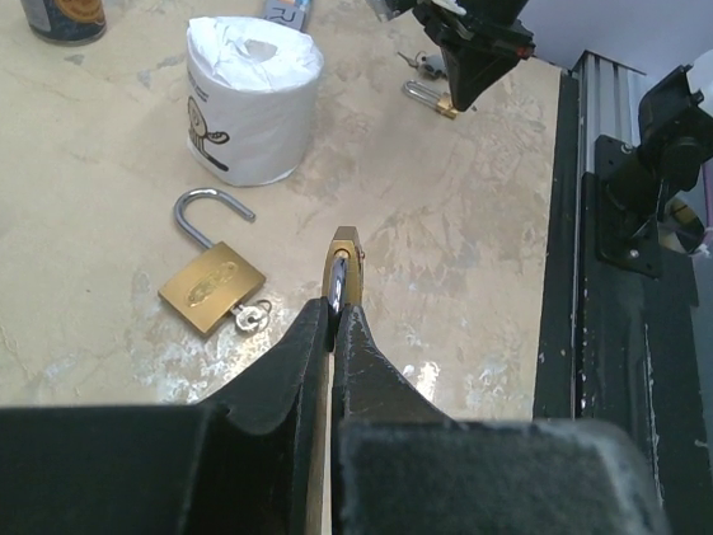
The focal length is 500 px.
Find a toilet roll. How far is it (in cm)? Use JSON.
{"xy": [253, 97], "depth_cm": 38.0}
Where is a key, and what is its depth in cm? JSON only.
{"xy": [251, 317], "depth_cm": 38.3}
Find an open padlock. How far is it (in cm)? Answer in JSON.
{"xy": [210, 286], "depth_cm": 38.0}
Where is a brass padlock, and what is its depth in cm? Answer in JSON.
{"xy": [347, 267], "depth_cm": 15.7}
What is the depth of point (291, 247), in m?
0.435
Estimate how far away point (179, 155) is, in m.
0.464
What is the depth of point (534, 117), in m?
0.628
